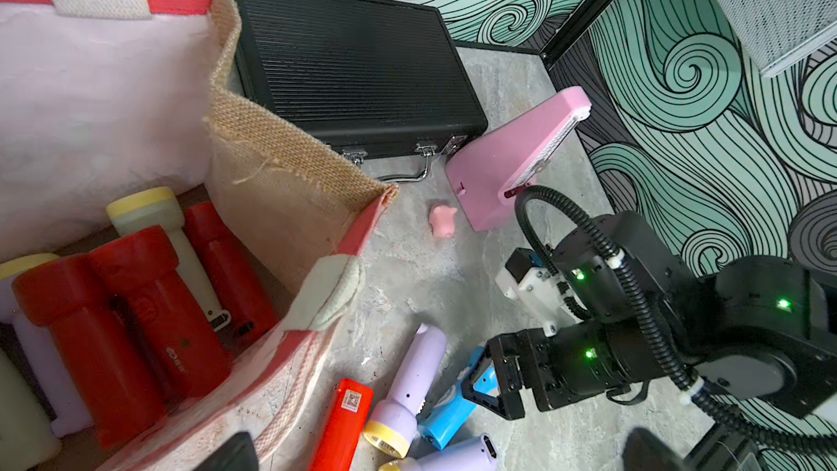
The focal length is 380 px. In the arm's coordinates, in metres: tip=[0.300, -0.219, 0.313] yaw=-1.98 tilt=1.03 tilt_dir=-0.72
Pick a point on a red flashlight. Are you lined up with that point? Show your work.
Red flashlight: pixel (60, 292)
Spot straight below the gripper: (284, 440)
Offset right in the picture: about -0.163 m
Offset up in the picture: about 0.081 m
Picture right, in the arm's axes = (cos(yaw), sin(yaw)) = (cos(-1.98), sin(-1.98)) = (-0.398, -0.917)
Picture up, in the arm's axes = (-sin(yaw), cos(yaw)) = (0.917, -0.398)
Move = offset right * picture right + offset up * picture up = -0.163 * (-0.398, -0.917) + 0.081 * (0.917, -0.398) = (0.139, 0.117) m
New position = tip + move = (0.300, -0.219) + (0.139, 0.117) = (0.439, -0.102) m
Length of the move = sqrt(0.139^2 + 0.117^2) = 0.182 m
Lined up (within 0.02 m)? 0.182 >= 0.02, so no
